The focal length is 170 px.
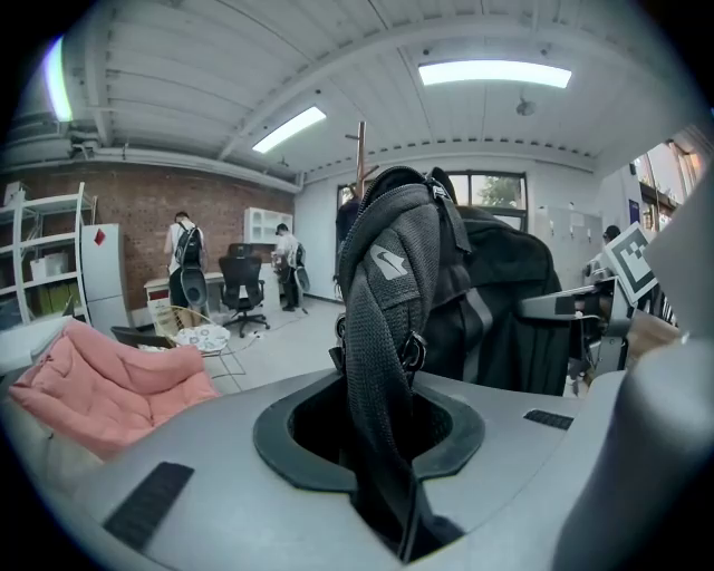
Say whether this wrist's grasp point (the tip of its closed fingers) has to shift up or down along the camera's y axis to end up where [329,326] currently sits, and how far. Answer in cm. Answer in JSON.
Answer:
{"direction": "down", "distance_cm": 55.2}

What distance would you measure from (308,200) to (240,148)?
179.8 centimetres

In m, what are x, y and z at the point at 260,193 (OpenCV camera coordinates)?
(-1.981, -1.822, 2.836)

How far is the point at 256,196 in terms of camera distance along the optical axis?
277.7cm

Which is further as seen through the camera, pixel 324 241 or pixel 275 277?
pixel 324 241

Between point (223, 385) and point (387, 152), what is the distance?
12.136ft

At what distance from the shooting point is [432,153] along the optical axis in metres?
2.068

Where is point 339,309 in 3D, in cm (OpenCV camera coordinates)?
(-38.1, 46.3, 311.6)

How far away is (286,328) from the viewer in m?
2.223

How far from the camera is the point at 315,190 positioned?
3432 millimetres

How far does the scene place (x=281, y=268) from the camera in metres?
2.809

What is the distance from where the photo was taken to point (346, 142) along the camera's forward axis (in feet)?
7.114

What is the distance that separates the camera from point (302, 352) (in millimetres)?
1707

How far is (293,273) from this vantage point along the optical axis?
280.5cm

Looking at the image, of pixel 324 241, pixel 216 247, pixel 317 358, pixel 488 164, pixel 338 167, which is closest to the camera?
pixel 317 358

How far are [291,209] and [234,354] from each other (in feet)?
10.835

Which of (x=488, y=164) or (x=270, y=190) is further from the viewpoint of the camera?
(x=270, y=190)

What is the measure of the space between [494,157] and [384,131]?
169.2cm

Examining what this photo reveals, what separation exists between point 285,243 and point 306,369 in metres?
2.067

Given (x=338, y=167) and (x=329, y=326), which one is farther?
(x=338, y=167)

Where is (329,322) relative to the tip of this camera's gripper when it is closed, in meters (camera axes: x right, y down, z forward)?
(-0.471, 0.528, 2.400)

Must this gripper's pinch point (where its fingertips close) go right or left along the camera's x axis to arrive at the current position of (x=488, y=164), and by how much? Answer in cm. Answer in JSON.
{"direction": "right", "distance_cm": 196.8}

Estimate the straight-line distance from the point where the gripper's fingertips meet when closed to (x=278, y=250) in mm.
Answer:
2989

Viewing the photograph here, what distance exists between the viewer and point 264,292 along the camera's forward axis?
2789mm

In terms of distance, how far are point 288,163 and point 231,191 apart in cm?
118.5

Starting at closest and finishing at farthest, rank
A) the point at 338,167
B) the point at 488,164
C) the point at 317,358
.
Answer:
1. the point at 317,358
2. the point at 488,164
3. the point at 338,167

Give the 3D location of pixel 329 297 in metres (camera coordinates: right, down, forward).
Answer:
(-0.653, 0.268, 3.581)
